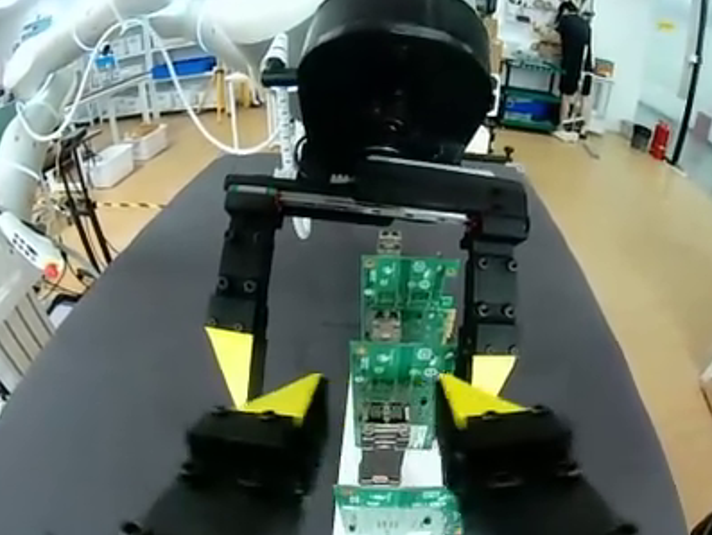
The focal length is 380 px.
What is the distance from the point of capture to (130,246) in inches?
20.80

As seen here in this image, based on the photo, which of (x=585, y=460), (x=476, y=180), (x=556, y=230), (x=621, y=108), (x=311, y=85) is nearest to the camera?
(x=311, y=85)

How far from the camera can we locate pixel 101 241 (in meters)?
1.43

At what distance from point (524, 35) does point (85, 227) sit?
454.1cm

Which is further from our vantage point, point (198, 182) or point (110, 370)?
point (198, 182)

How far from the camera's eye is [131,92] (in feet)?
12.51

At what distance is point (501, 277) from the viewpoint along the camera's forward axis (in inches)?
6.18

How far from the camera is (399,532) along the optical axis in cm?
17.2

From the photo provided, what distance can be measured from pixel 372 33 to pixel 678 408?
61.94 inches

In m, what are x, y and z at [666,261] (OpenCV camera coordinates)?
(1.791, -0.005, 1.662)

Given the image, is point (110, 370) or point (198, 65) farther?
point (198, 65)

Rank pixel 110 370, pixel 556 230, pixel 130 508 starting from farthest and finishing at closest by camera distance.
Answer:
pixel 556 230 > pixel 110 370 > pixel 130 508

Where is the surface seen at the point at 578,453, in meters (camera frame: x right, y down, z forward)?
(0.187, 0.167, 0.259)

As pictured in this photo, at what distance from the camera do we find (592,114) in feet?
11.99

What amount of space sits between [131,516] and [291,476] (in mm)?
276

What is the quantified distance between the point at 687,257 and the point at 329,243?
2.36 metres

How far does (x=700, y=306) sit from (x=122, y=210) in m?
3.54

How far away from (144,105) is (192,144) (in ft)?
2.95

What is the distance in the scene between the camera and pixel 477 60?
3.84 inches

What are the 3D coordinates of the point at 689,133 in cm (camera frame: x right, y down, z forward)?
(381.2, -149.7, 288.5)

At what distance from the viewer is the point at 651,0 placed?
8.934 ft

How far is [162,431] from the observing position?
0.29m

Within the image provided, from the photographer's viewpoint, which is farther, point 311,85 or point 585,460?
point 585,460
